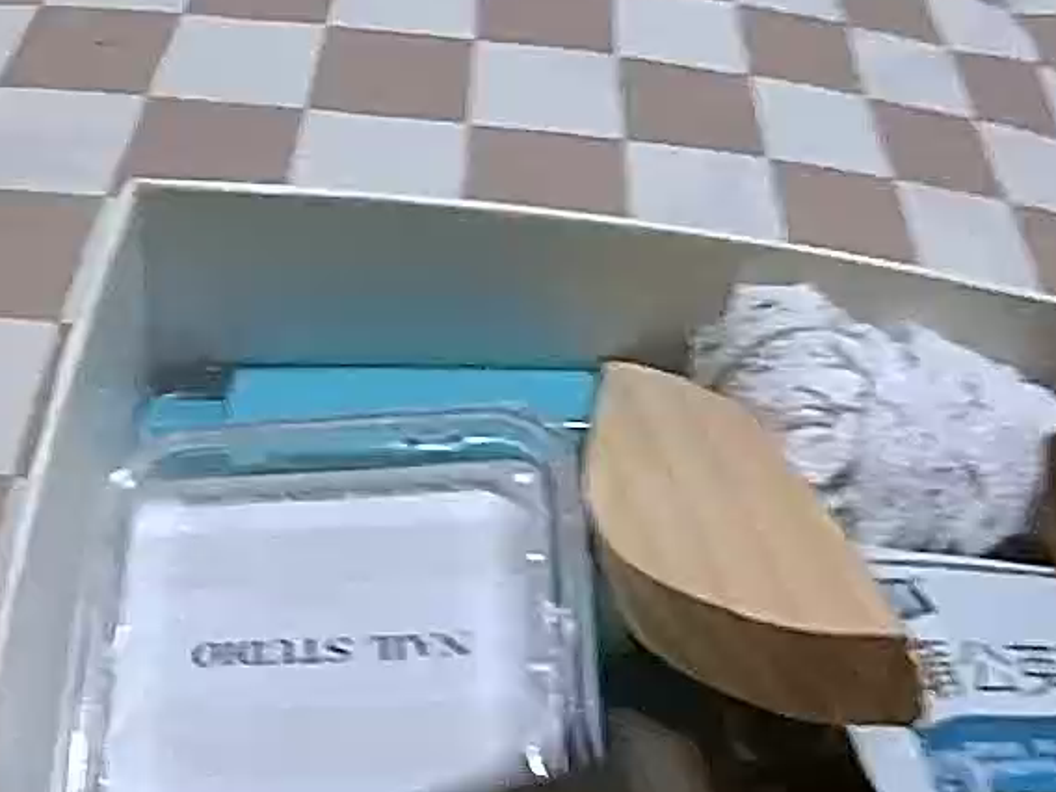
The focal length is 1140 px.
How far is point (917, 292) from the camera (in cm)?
19.4
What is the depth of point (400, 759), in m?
0.150
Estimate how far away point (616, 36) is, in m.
0.296
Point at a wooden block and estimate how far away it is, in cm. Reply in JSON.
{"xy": [733, 564], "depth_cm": 14.6}
